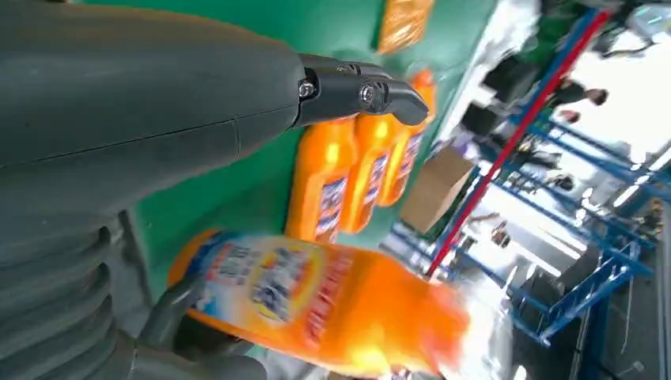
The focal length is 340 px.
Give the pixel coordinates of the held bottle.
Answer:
[317,297]

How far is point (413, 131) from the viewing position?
1.883 feet

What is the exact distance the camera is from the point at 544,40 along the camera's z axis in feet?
6.139
